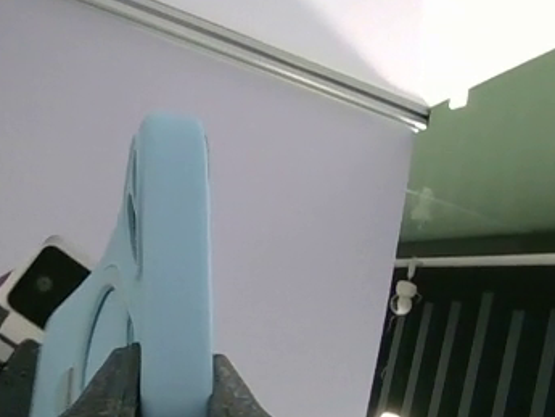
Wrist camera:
Which is farther away in this picture, the spot at pixel [451, 356] or the spot at pixel [473, 110]?
Answer: The spot at pixel [451, 356], by depth.
From the camera's point of view, is the spot at pixel [164, 78] or the spot at pixel [531, 127] farther away?
Answer: Farther: the spot at pixel [531, 127]
Please give distance of the spot at pixel [473, 110] from the spot at pixel [547, 329].
Answer: Roughly 1.00 metres in a straight line.
